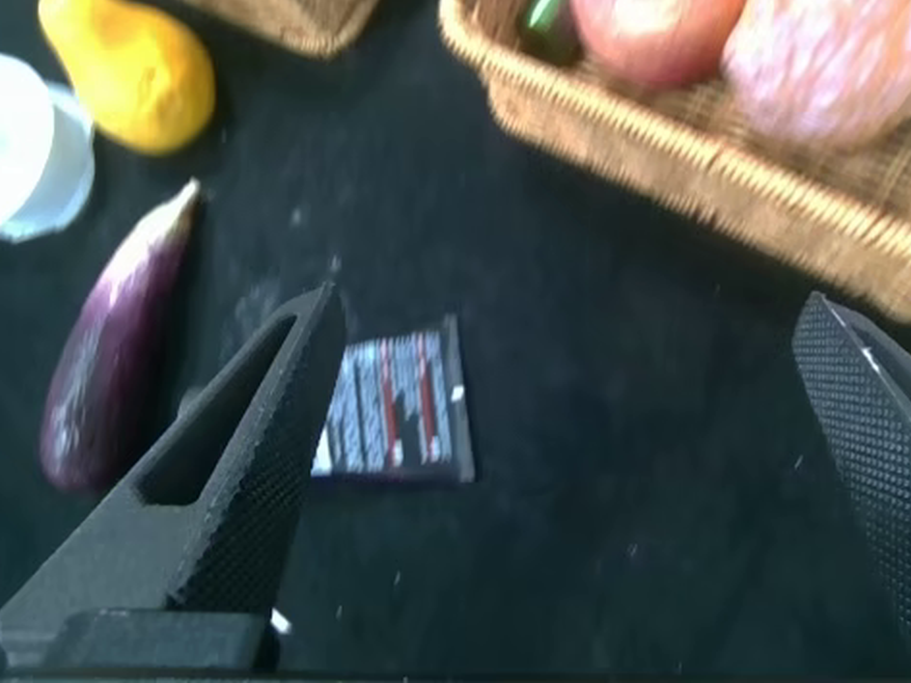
Tell me the distance from the viewpoint to the eggplant located at (114, 363). I need it in inches. Tell me briefly. -> Estimated at 13in.
Whats the length of the eggplant located at (114, 363)
I need it in inches. Tell me briefly. -> I'd put the eggplant located at (114, 363) at 6in.
What's the camera depth reading for the tube located at (394, 404)? I need it in inches. Tell me briefly. -> The tube located at (394, 404) sits about 11in away.
